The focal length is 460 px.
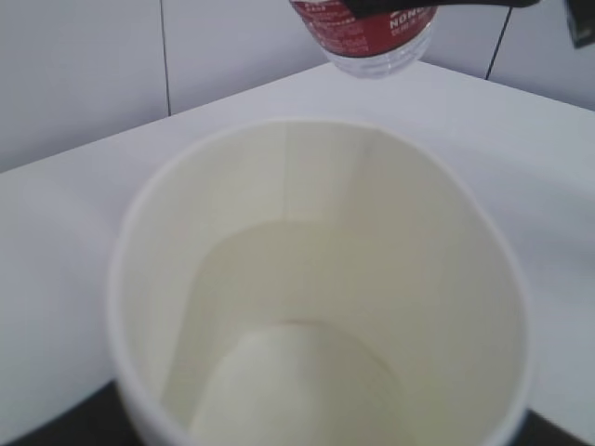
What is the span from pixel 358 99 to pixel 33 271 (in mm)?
384

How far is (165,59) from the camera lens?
420 millimetres

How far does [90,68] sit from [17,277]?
188 mm

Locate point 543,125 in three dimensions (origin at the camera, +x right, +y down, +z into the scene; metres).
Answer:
(0.276, -0.092, 0.518)

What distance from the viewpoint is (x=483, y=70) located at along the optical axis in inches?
25.14

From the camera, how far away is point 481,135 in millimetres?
477

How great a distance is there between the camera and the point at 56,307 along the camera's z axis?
0.236 m

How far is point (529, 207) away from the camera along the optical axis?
0.365 meters

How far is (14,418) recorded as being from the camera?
0.610ft

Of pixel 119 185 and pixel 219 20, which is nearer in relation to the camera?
pixel 119 185

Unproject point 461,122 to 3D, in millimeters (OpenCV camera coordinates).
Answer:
(180, -94, 504)

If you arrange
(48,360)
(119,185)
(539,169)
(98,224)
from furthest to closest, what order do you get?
(539,169), (119,185), (98,224), (48,360)

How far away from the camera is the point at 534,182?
15.76 inches

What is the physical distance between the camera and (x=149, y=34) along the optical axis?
394mm

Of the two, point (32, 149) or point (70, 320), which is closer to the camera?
point (70, 320)

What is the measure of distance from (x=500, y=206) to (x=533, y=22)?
13.58 inches

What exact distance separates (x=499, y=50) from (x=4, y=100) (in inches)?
22.63

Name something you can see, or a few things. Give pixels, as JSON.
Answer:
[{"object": "cup", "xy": [316, 279]}]
